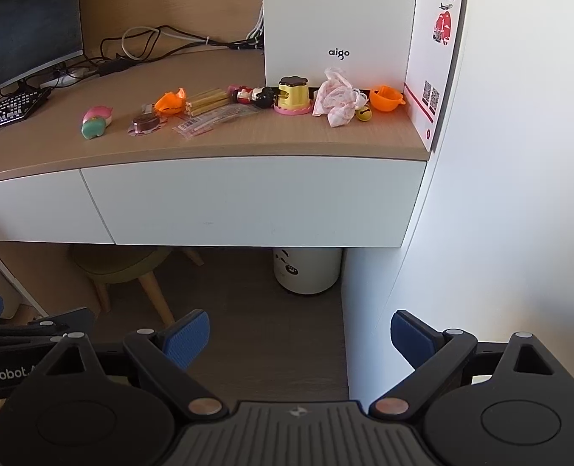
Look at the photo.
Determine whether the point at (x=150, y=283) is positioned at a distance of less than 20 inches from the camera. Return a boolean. false
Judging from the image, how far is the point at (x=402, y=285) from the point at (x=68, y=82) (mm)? The point at (x=402, y=285) and the point at (x=68, y=82) sit about 1046 millimetres from each other.
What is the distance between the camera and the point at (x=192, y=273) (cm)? The distance between the lens and the point at (x=192, y=273) is 126.0 centimetres.
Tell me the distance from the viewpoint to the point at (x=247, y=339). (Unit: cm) The point at (x=247, y=339) has a depth from the camera of 106.6 centimetres.
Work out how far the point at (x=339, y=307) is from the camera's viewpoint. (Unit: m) The point at (x=339, y=307) lies at roughly 1.140 metres from the camera.
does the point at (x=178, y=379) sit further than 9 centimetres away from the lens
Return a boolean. false
